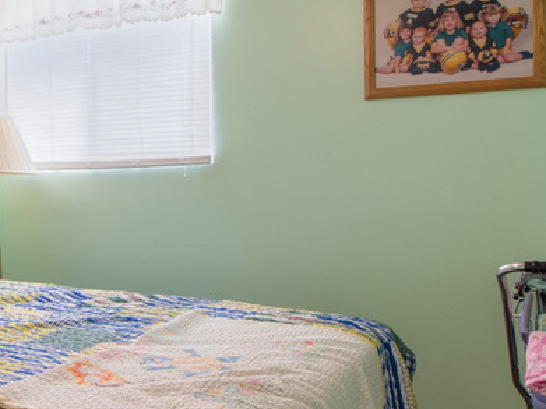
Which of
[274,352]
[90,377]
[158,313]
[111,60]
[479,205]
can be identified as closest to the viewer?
[90,377]

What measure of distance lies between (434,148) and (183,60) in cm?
117

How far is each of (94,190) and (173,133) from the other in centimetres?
53

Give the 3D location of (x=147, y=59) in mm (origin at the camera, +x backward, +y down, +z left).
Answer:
(-3186, -698, 608)

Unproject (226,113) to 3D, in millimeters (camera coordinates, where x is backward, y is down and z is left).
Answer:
(-3035, -405, 217)

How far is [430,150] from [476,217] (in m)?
0.30

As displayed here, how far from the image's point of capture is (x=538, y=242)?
2.65 meters

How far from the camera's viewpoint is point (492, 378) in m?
2.69

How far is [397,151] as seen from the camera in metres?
2.79

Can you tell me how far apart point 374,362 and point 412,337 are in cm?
87

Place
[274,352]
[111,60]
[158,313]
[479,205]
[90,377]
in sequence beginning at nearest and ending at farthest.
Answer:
[90,377] < [274,352] < [158,313] < [479,205] < [111,60]

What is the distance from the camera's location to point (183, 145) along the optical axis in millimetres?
3117

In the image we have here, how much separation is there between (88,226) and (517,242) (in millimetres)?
1897

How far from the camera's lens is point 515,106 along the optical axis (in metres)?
2.66

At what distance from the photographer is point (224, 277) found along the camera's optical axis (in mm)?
3068

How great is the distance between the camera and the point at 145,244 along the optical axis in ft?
10.5

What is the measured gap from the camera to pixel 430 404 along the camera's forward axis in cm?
277

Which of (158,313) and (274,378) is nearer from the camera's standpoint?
(274,378)

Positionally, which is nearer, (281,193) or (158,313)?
(158,313)

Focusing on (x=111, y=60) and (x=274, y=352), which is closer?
(x=274, y=352)

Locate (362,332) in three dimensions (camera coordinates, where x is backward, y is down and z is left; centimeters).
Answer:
(-208, 37, -24)

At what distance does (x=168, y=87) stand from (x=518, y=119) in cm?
145

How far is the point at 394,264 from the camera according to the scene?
9.19 feet
